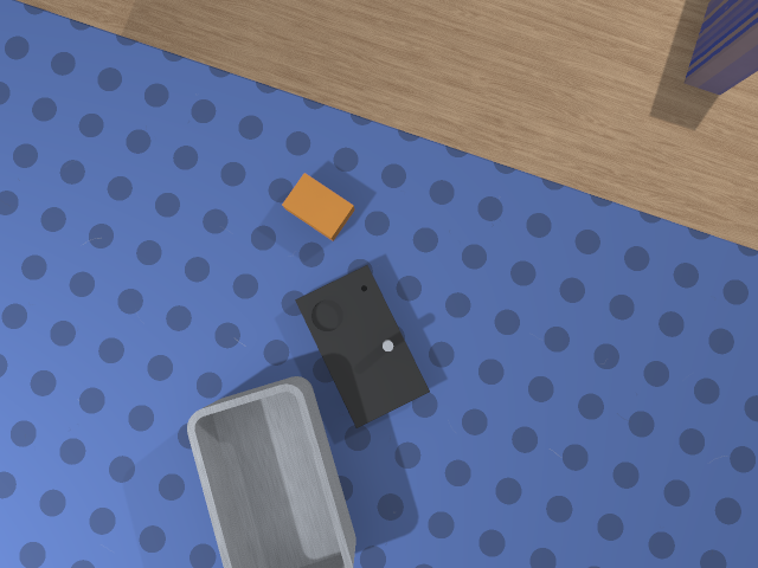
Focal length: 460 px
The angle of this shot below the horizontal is 86°.
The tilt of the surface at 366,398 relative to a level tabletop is 0°.
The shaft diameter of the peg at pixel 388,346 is 0.3 inches.
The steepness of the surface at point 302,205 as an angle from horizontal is 0°.
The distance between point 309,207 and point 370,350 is 4.9 inches.
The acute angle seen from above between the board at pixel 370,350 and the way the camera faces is 27°.
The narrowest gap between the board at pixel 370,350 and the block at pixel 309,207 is 1.2 inches.
